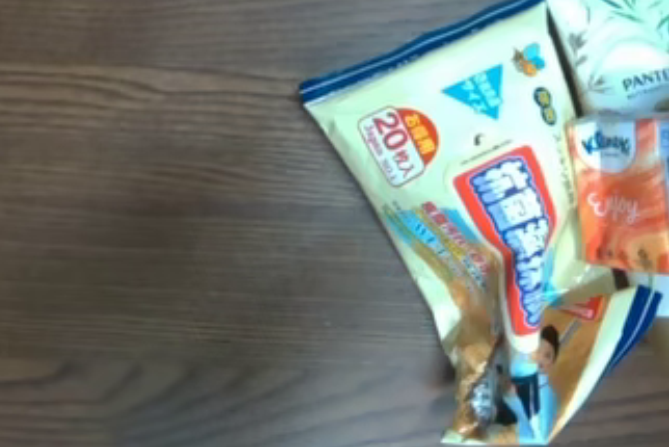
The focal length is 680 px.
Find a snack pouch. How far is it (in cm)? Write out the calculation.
Pixel: (441, 115)
Opposite edges: (418, 40), (572, 413)
Size in the image = √((572 - 418)² + (413 - 40)²) = 404 px
Actual size ≈ 19.7 cm
Distance = focal length · actual size / size in the image = 680 · 19.7 / 404 = 33.2 cm
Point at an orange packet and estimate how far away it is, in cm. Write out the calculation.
Pixel: (626, 150)
Opposite edges: (626, 116), (644, 271)
Size in the image = √((644 - 626)² + (271 - 116)²) = 156 px
Actual size ≈ 7.4 cm
Distance = focal length · actual size / size in the image = 680 · 7.4 / 156 = 32.3 cm
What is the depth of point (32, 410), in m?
0.370
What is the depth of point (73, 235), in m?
0.366
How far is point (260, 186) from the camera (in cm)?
36.8
